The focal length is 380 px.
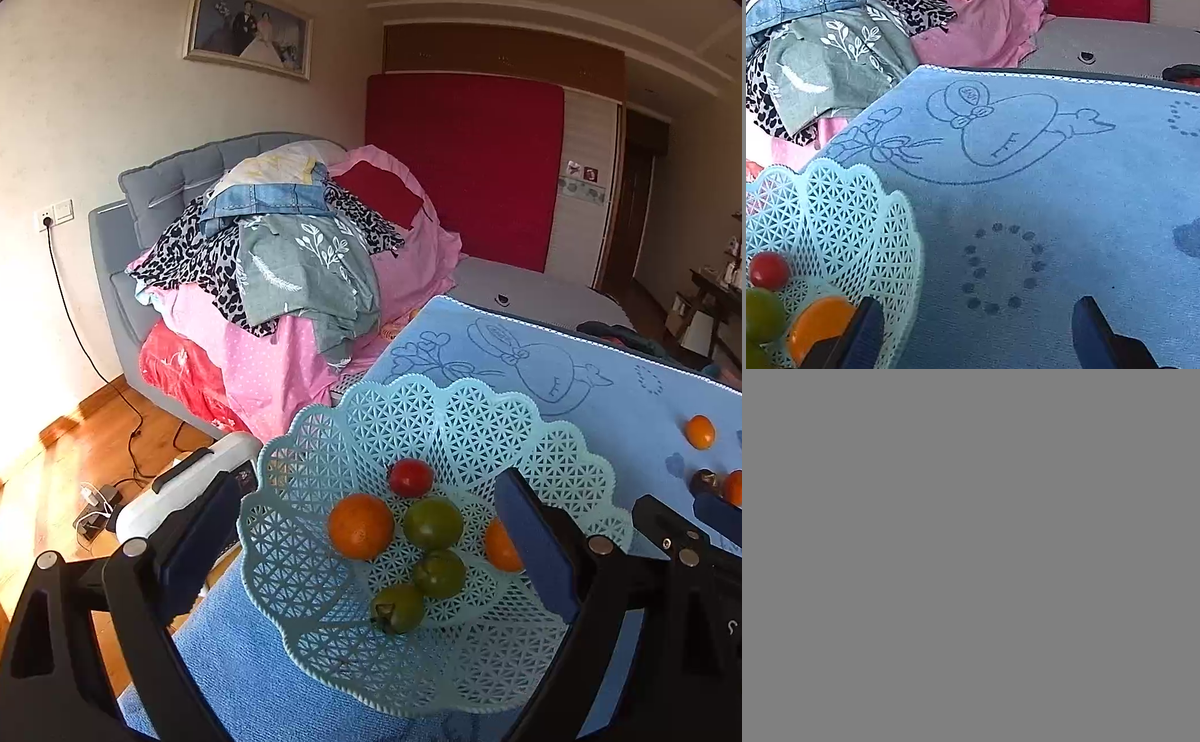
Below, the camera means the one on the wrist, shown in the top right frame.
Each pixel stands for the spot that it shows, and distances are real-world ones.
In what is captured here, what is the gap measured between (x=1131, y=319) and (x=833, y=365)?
0.523 feet

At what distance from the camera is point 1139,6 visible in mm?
2457

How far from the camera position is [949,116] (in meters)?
0.366

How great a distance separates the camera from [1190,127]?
31.8 cm

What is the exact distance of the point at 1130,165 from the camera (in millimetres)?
277

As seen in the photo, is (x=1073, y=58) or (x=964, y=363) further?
(x=1073, y=58)

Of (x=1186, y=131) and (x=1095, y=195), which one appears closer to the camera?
(x=1095, y=195)

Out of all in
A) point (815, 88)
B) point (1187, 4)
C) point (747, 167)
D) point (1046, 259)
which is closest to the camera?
point (1046, 259)

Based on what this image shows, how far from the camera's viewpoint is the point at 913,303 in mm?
145

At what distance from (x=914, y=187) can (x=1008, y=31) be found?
54.95 inches

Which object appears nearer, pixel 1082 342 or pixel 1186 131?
pixel 1082 342

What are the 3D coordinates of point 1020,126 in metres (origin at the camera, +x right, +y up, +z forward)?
(0.042, 0.052, 0.333)

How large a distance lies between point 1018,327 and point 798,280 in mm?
147

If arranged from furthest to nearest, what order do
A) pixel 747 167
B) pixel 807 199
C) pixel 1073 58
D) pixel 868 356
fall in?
1. pixel 1073 58
2. pixel 747 167
3. pixel 807 199
4. pixel 868 356

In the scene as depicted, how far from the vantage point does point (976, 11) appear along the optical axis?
4.449 feet

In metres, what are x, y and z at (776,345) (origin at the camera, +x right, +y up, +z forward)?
(-0.116, -0.093, 0.186)

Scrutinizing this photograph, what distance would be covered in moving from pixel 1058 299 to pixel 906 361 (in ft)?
0.290

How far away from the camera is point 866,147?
343 mm

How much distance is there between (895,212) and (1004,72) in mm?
317

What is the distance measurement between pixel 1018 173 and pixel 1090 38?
1644 mm

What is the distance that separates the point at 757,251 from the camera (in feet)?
0.778

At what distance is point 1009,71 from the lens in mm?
467

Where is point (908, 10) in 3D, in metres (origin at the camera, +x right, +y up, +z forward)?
(-0.197, 0.530, 1.057)
